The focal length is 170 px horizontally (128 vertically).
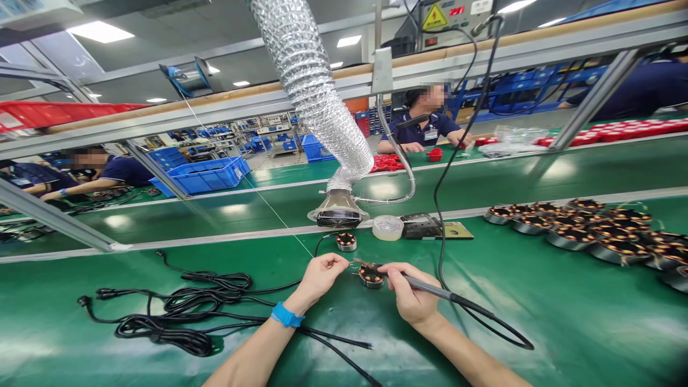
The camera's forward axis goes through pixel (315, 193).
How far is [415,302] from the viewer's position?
228 millimetres

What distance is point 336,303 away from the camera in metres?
0.352

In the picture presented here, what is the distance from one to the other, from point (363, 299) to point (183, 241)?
69.2 centimetres

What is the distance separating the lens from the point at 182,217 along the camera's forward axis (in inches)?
45.83

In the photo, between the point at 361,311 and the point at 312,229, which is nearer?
the point at 361,311

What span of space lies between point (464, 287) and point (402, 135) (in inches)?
49.18

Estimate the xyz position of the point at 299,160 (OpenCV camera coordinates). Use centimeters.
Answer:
(-35.4, -92.9, 361.9)

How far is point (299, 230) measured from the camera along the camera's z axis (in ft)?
1.983

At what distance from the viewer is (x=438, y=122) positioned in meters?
1.197

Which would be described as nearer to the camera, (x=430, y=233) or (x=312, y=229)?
(x=430, y=233)

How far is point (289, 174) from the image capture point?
116.9cm

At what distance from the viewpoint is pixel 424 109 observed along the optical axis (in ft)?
3.720

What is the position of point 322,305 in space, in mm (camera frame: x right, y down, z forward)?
(14, 317, 356)

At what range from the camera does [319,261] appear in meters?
0.352

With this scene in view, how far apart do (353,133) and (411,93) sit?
3.835ft

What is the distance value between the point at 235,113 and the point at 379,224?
0.542 metres

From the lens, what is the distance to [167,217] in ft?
3.854

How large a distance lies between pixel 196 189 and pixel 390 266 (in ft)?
3.957

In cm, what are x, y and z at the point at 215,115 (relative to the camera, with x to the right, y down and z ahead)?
(-20.4, -20.9, 34.3)

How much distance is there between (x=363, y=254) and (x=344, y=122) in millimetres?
427
